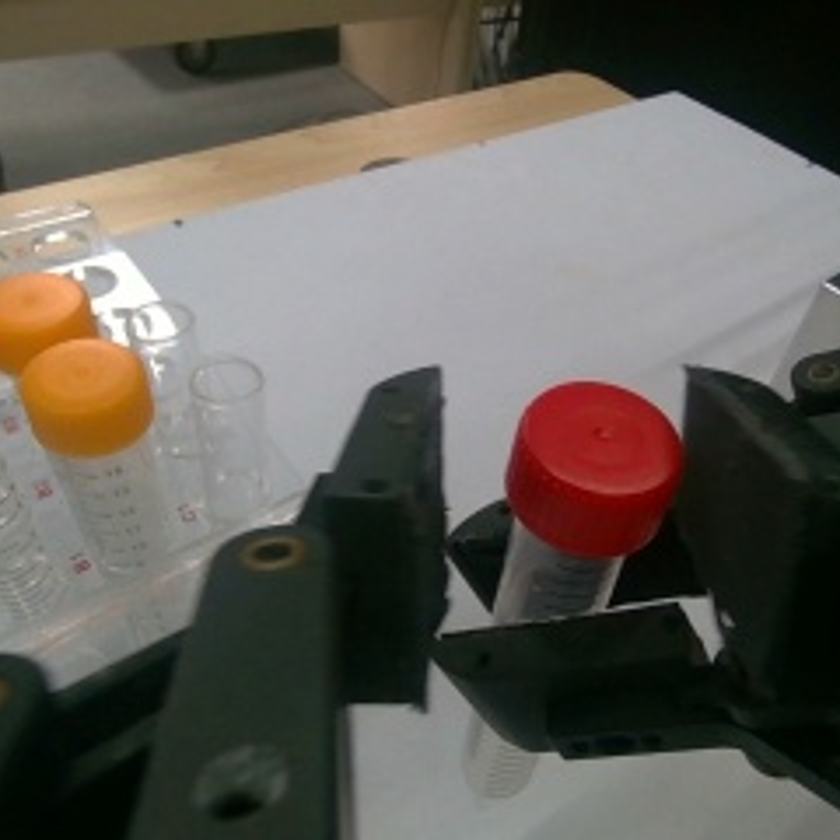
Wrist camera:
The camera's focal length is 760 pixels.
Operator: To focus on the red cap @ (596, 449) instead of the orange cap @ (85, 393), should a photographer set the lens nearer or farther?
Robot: Nearer
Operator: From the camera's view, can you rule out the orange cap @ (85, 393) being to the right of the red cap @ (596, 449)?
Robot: Yes
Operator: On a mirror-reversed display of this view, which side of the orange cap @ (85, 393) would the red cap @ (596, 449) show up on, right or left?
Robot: Left
